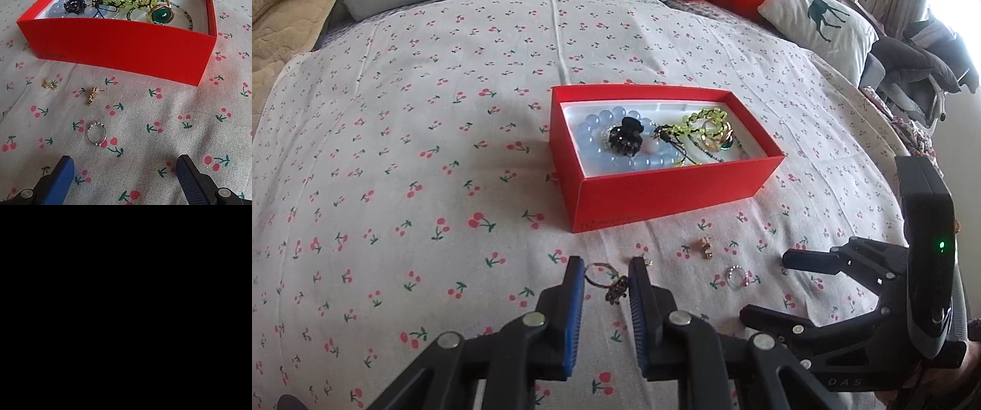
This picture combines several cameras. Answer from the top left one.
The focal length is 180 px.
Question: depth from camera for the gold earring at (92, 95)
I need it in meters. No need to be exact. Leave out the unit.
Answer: 0.15

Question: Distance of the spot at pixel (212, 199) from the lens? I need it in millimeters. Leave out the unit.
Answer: 65

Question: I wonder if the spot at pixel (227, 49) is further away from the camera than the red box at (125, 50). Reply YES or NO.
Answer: YES

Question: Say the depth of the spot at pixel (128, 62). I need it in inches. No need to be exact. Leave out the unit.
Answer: 6

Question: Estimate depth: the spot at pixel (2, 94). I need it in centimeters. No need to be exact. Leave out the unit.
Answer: 16

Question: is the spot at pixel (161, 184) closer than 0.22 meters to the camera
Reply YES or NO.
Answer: YES

